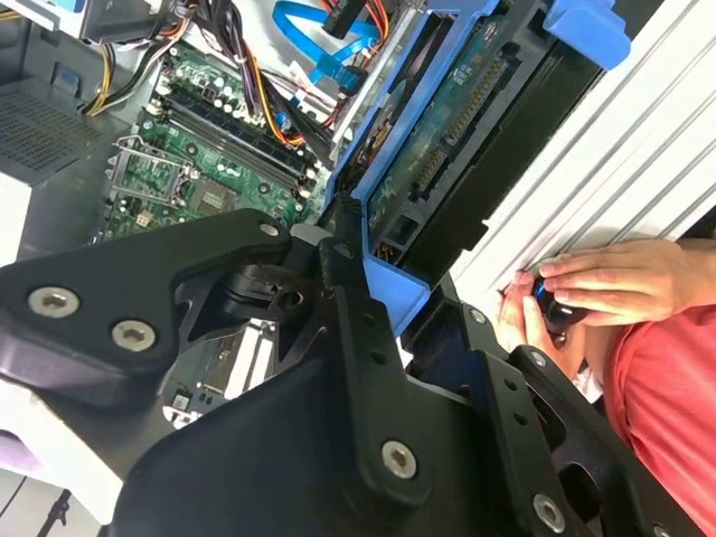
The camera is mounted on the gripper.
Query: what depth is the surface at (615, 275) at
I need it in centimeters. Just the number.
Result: 43.5
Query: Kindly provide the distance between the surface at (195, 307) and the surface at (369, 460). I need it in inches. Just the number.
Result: 2.1
